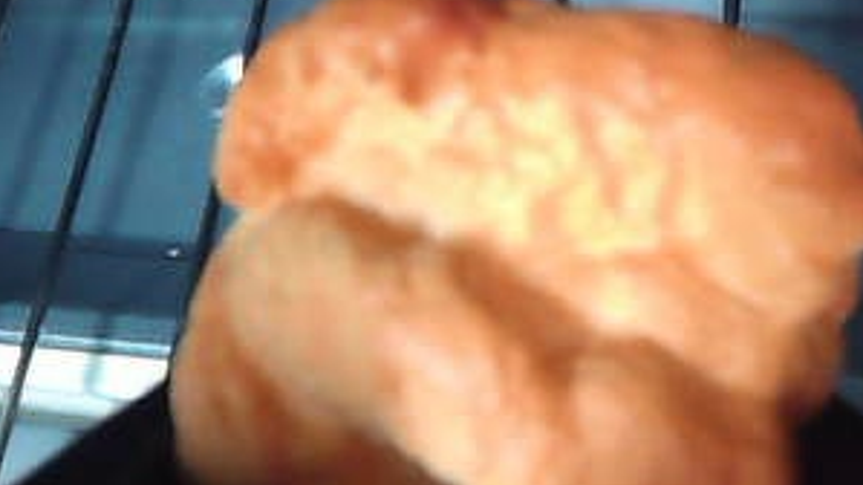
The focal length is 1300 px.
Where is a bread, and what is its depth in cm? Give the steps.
Location: (515, 339)
Edge pixels: (176, 365), (791, 444)
Size in pixels = sqrt((791 - 176)^2 + (444 - 365)^2) = 620 px
Physical size ≈ 4.5 cm
Distance = focal length * physical size / size in pixels = 1300 * 4.5 / 620 = 9.4 cm
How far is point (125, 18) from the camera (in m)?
0.275
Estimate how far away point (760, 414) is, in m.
0.090
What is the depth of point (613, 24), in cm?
9.7
